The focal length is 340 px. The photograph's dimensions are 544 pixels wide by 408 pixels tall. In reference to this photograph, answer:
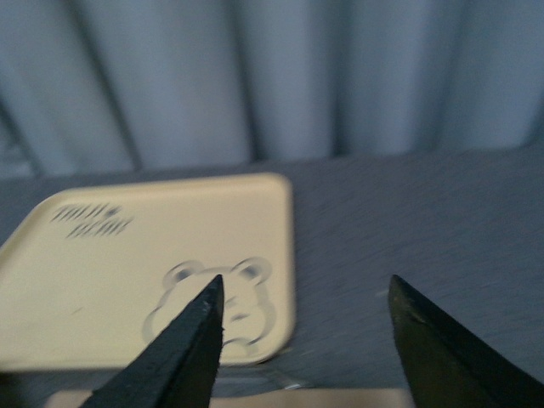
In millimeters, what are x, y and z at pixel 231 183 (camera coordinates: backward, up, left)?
(-422, 31, 51)

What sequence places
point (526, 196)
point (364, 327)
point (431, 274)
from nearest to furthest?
point (364, 327)
point (431, 274)
point (526, 196)

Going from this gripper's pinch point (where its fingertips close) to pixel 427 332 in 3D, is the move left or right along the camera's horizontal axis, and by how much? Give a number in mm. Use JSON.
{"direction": "right", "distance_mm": 28}

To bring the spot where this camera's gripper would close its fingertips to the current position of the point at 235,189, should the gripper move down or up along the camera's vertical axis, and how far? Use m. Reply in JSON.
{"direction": "up", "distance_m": 0.045}

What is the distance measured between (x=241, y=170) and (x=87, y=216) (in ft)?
0.663

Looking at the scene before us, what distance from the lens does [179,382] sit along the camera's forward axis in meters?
0.064

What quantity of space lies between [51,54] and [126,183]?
0.173 meters

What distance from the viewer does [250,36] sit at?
37.5 cm

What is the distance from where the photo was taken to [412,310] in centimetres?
8.4

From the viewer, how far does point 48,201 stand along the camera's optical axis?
44.4 centimetres

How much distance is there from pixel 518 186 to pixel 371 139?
0.177 m

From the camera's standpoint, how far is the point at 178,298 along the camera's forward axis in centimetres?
30.4

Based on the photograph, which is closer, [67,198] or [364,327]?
[364,327]

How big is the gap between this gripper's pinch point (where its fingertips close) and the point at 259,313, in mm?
193

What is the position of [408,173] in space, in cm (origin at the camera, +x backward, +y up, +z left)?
(-40.4, 4.1, -16.2)

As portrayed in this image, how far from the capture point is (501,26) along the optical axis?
0.359 meters

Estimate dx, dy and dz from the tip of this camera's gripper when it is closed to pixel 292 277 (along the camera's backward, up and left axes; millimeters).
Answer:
(-210, -41, -11)

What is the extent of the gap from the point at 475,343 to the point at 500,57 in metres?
0.420

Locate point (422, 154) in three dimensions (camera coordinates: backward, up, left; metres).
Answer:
(-0.429, 0.068, -0.191)

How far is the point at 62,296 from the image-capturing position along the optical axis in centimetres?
33.0

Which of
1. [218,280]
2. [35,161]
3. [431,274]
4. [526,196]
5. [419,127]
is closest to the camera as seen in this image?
[218,280]

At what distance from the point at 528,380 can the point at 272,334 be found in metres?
0.219

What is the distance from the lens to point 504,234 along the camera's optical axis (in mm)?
316

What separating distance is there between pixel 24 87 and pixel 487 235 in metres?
0.528

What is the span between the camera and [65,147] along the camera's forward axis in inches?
17.85

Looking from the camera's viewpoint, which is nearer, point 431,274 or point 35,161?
point 431,274

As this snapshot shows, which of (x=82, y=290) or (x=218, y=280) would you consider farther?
(x=82, y=290)
